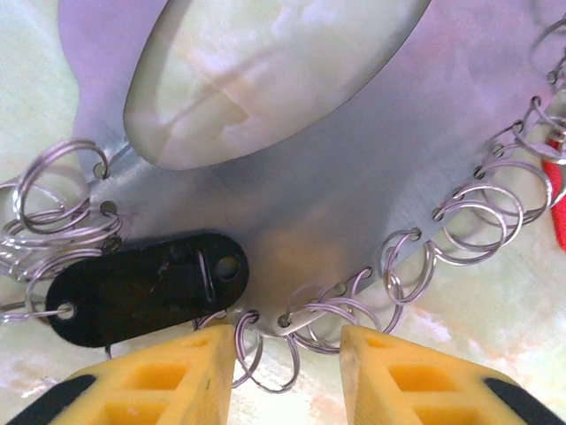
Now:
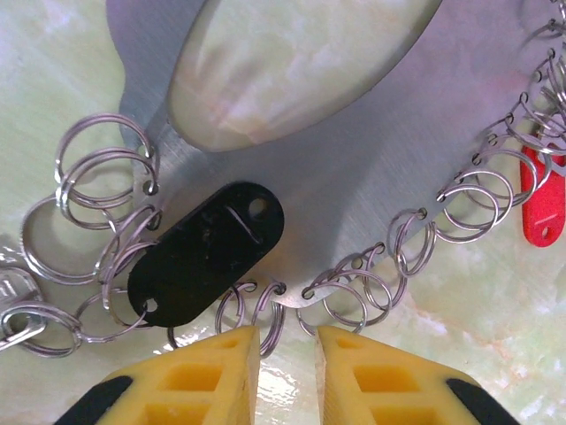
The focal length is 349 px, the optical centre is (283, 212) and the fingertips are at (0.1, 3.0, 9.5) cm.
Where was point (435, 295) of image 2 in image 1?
[437, 294]
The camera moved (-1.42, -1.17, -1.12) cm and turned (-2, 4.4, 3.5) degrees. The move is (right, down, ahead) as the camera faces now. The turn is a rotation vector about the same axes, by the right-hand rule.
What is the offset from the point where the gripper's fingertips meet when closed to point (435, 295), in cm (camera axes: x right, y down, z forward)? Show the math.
In image 1: (437, 294)
Lens distortion: small
With the camera's turn undone = (437, 294) rotated by (2, -4.4, -3.5) degrees = (409, 271)
Disparity in x = 409 − 435 = -26 px
Pixels from centre = 409 − 283 = 126 px
Depth = (focal length × move right − pixels from centre × move ahead) / disparity = (349 × (-1.42) − 126 × (-1.12)) / (-26) = (-495.58 − (-141.12)) / (-26) = -354.46 / (-26) = 13.6 cm
Right of the camera = (x − centre x) × depth / focal length = (435 − 283) × 13.6 / 349 = 5.9 cm
Down from the camera = (y − centre y) × depth / focal length = (295 − 212) × 13.6 / 349 = 3.2 cm
Offset = (right, down, depth) − fingertips = (5.9, 3.2, 13.6) − (0.1, 3.0, 9.5) = (5.8, 0.2, 4.1) cm
Would the fingertips close on that exact spot? no
